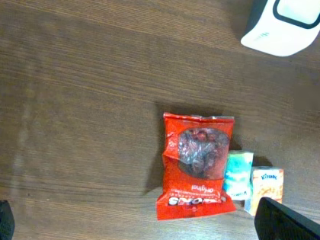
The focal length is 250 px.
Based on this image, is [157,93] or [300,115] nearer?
[157,93]

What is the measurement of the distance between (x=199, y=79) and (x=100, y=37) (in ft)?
0.555

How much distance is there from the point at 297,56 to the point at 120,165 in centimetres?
34.7

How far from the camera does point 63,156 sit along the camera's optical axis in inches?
14.49

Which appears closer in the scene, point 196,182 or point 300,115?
point 196,182

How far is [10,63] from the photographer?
1.155 ft

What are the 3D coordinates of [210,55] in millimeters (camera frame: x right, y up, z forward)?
(79, 104, 410)

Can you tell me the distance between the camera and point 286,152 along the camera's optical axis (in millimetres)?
438

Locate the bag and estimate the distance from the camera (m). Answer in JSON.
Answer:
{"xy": [196, 164], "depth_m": 0.375}

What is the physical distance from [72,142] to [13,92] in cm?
11.5

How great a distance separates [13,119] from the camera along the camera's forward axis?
1.159 ft

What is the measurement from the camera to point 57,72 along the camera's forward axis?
1.197ft

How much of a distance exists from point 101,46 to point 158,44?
8.9 centimetres

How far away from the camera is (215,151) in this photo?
1.238 feet

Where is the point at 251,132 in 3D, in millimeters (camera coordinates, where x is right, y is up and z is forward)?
(150, -21, 425)

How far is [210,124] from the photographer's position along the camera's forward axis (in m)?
0.388

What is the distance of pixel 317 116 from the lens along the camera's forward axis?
447 mm

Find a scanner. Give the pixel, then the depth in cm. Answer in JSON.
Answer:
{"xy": [292, 18], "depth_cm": 35.9}

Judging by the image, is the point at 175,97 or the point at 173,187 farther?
the point at 175,97
